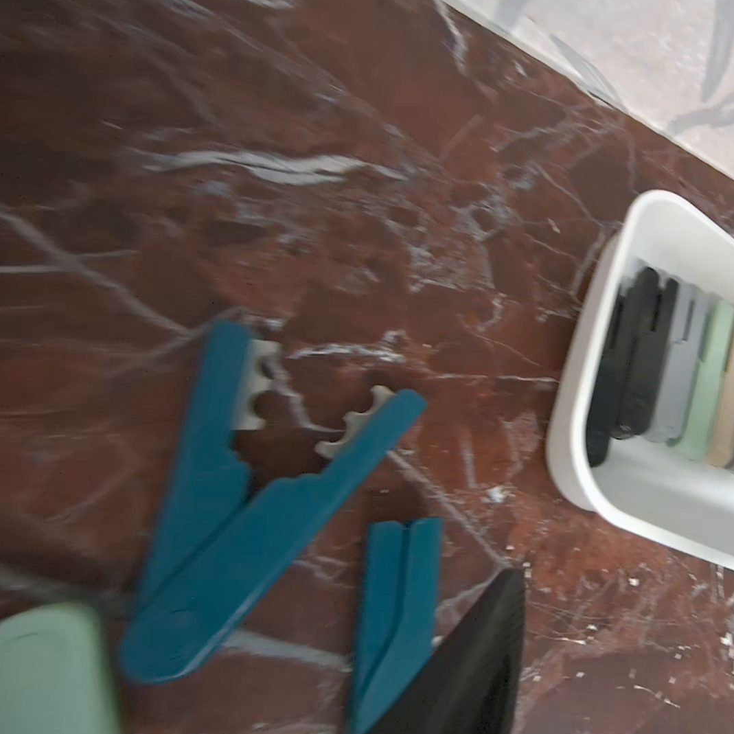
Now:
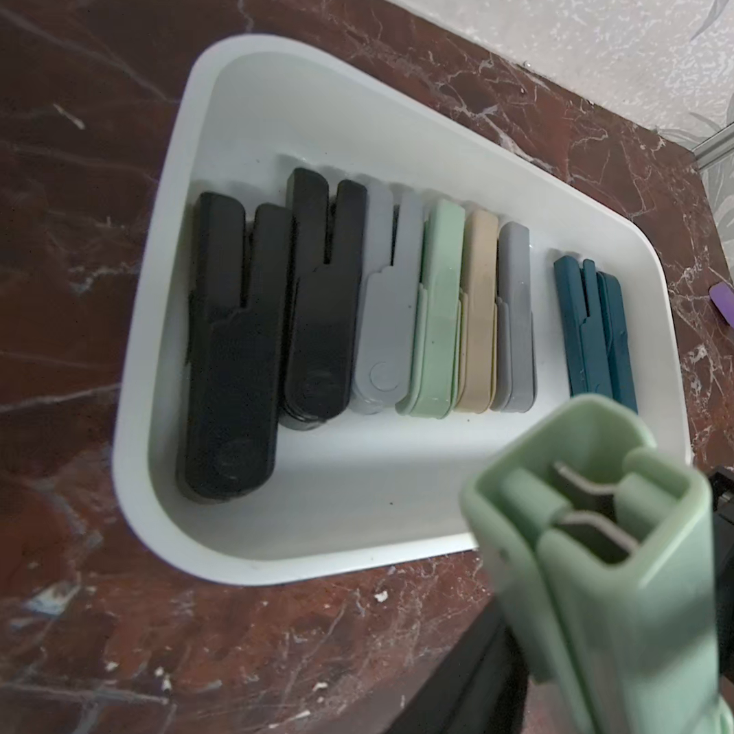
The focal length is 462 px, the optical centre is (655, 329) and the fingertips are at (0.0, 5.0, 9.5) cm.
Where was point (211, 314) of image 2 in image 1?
[608, 350]
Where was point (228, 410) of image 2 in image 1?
[596, 410]
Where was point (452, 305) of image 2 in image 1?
[716, 378]
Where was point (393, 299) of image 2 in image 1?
[683, 364]
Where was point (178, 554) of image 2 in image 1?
[586, 481]
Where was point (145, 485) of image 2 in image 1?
[580, 435]
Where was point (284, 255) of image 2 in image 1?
[633, 321]
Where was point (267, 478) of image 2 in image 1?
[604, 461]
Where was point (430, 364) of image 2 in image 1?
[697, 418]
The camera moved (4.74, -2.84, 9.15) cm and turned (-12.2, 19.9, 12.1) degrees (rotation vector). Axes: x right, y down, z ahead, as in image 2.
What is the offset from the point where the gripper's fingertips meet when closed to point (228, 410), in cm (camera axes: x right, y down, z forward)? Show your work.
Match in image 1: (596, 410)
Lens distortion: small
Corrected for the turn = (596, 410) rotated by (12.2, -19.9, -12.1) degrees = (432, 343)
Shift in x = 432 - 228 = 204 px
Pixels from centre = 432 - 655 = -223 px
Depth = (focal length * move right - pixels from centre * move ahead) / shift = (462 * 4.74 - (-223) * 9.15) / 204 = (2189.88 - (-2040.45)) / 204 = 4230.33 / 204 = 20.7 cm
Right of the camera ≈ -19.2 cm
Down from the camera ≈ 3.4 cm
Offset = (right, down, depth) - fingertips = (-19.2, 3.4, 20.7) - (0.0, 5.0, 9.5) = (-19.2, -1.6, 11.2) cm
Is that point where the fingertips would close? no
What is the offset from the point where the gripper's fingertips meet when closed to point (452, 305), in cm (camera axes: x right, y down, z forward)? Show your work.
Match in image 1: (716, 378)
Lens distortion: small
Corrected for the turn = (716, 378) rotated by (12.2, -19.9, -12.1) degrees = (553, 282)
Shift in x = 553 - 452 = 101 px
Pixels from centre = 553 - 655 = -102 px
Depth = (focal length * move right - pixels from centre * move ahead) / shift = (462 * 4.74 - (-102) * 9.15) / 101 = (2189.88 - (-933.3)) / 101 = 3123.18 / 101 = 30.9 cm
Right of the camera = (x - centre x) * depth / focal length = (452 - 655) * 30.9 / 462 = -13.6 cm
Down from the camera = (y - centre y) * depth / focal length = (305 - 329) * 30.9 / 462 = -1.6 cm
Offset = (right, down, depth) - fingertips = (-13.6, -1.6, 30.9) - (0.0, 5.0, 9.5) = (-13.6, -6.6, 21.4) cm
Is that point where the fingertips would close? no
